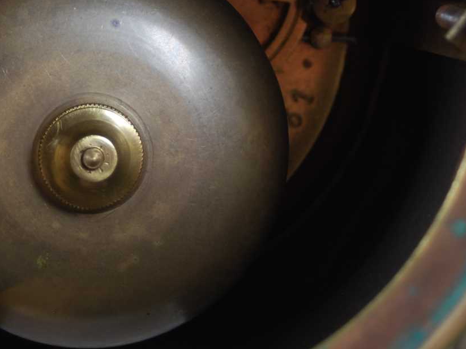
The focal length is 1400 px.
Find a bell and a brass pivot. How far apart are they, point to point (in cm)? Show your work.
Bell: pixel (86, 147), depth ≈ 19.4 cm
Brass pivot: pixel (90, 158), depth ≈ 19.3 cm
Difference across the image ≈ 0.2 cm
Depth difference = 19.4 - 19.3 = 0.1 cm
Straight-line distance = sqrt(difference across the image^2 + depth difference^2) = sqrt(0.2^2 + 0.1^2) = 0.2 cm
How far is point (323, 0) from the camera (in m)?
0.245
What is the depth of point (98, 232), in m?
0.199
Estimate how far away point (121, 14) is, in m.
0.206
